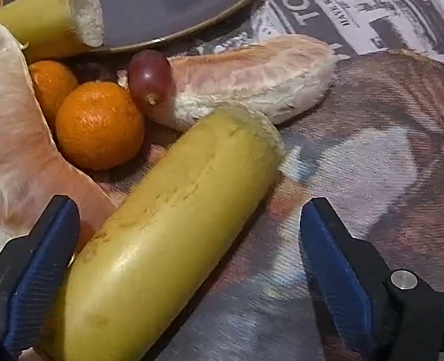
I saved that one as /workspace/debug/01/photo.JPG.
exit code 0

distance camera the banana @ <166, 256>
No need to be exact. Its depth is about 11 centimetres.
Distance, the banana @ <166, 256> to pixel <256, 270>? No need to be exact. I get 4 centimetres.
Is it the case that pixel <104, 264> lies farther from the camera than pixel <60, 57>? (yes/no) no
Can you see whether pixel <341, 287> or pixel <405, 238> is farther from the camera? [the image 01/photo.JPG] pixel <405, 238>
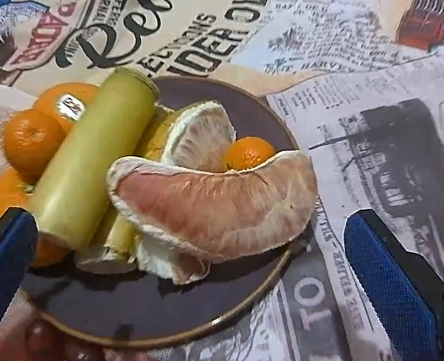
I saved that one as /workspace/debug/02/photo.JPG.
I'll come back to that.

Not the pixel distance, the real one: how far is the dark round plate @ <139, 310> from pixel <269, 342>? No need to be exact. About 7 centimetres, straight-line.
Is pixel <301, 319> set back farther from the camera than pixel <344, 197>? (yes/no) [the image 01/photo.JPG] no
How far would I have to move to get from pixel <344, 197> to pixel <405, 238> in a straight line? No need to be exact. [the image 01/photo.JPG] Best guess: 3 centimetres.
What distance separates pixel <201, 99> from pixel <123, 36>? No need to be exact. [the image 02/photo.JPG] Around 19 centimetres, point to point.
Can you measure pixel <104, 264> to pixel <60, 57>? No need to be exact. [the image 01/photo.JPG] Roughly 10 centimetres.
